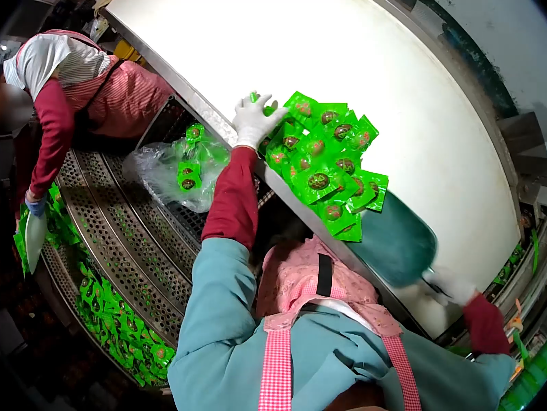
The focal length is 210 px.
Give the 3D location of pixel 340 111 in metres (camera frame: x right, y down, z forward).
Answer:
(0.169, -0.236, 0.472)

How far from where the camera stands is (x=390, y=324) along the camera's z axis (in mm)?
230

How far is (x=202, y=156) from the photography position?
2.472 feet

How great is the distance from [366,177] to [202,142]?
58.0 cm

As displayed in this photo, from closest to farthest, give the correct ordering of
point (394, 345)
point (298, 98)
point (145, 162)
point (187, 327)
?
1. point (394, 345)
2. point (187, 327)
3. point (298, 98)
4. point (145, 162)

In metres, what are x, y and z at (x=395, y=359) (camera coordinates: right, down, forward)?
(0.134, 0.174, 0.157)

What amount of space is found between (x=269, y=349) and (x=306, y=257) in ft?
1.457

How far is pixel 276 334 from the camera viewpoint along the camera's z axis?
0.750ft

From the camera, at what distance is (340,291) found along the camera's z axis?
39.0 centimetres

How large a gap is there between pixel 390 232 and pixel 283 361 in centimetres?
42.7

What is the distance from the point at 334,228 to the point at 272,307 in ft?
0.787

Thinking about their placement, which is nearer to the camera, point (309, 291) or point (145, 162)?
point (309, 291)

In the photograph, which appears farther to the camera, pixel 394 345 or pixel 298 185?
pixel 298 185

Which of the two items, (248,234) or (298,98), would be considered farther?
(298,98)

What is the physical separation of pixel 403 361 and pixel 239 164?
428mm

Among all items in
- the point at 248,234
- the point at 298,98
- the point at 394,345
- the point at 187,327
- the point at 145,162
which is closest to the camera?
the point at 394,345

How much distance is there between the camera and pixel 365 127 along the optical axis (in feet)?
1.500

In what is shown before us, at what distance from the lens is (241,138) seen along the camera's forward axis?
440 millimetres

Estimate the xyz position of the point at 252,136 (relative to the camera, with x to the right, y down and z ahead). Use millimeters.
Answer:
(-45, -147, 433)

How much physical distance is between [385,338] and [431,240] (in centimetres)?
30.7

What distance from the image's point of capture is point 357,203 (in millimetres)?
505

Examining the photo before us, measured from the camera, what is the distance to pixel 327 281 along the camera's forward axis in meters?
0.412

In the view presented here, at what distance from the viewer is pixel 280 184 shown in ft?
1.622
